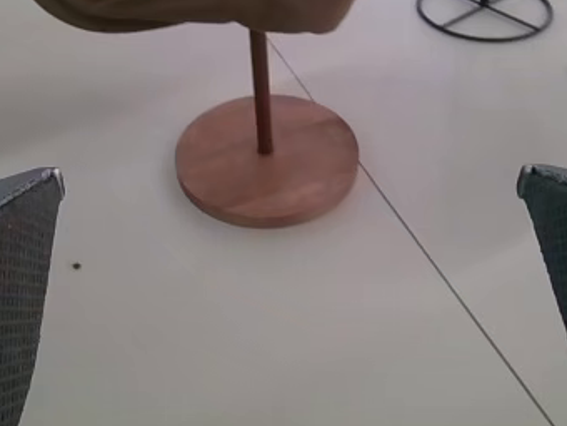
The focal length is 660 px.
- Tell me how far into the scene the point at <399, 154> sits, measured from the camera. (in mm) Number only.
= 517
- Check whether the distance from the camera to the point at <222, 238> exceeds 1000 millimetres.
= No.
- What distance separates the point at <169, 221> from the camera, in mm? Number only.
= 467
